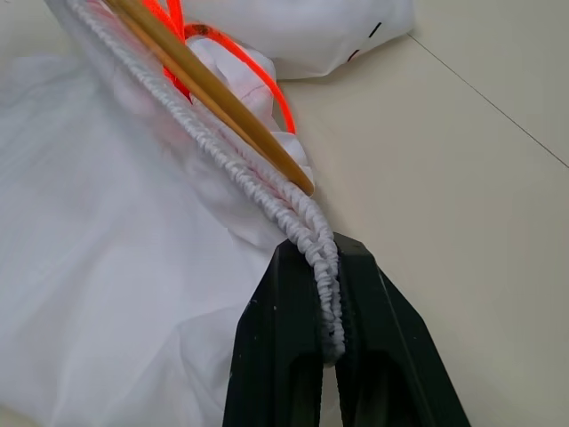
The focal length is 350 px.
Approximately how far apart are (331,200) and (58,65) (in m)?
0.22

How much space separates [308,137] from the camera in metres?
0.23

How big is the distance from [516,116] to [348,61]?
0.12m

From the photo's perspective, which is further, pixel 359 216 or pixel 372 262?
pixel 359 216

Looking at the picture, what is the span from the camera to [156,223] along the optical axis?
7.12 inches

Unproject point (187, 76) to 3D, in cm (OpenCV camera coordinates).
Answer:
(-2.6, -3.7, 9.4)

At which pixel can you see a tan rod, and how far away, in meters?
(208, 84), 0.092 meters

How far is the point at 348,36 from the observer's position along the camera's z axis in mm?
245

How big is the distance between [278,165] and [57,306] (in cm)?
13.8

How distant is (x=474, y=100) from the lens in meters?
0.24

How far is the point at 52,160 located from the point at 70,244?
0.06m

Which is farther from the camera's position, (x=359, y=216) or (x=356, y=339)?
(x=359, y=216)

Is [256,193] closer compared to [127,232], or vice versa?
[256,193]

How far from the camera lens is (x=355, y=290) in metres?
0.07

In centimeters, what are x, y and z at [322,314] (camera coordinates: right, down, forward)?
(0.8, 1.9, 6.6)

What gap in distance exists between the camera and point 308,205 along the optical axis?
0.266ft

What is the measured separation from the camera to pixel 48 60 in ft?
0.82

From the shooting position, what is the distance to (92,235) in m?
0.18
